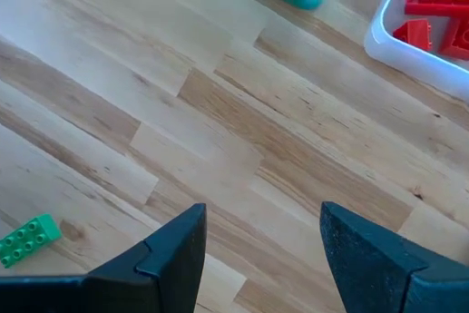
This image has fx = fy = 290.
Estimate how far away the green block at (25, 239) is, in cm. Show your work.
True size ≈ 3.1 cm
Endpoints: (19, 228), (33, 252)
Size in pixels = sqrt((33 - 19)^2 + (252 - 228)^2) = 28 px
Depth = focal length * true size / size in pixels = 290 * 3.1 / 28 = 32.1 cm
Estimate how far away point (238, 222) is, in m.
0.334
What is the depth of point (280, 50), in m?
0.324
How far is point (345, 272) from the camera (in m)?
0.087
